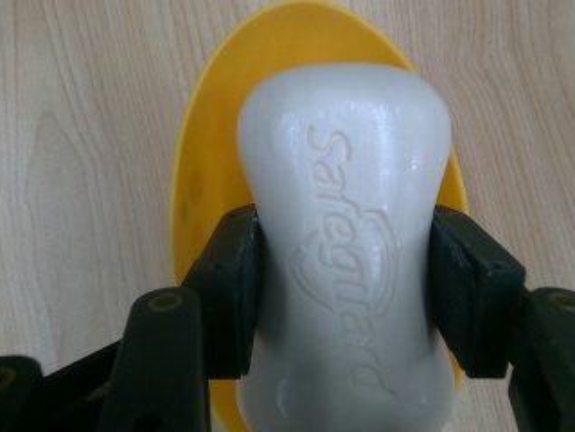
Question: I'm trying to figure out if the spot at [349, 168] or the spot at [525, 213] is closer to the camera. Which?
Answer: spot at [349, 168]

Question: I want to know how far the spot at [168, 153] is from the camera. [mm] Leave out the unit.
Answer: 155

Question: If I'm looking through this camera, how far away is the spot at [146, 218]? [mm] Leave out the unit.
Answer: 152

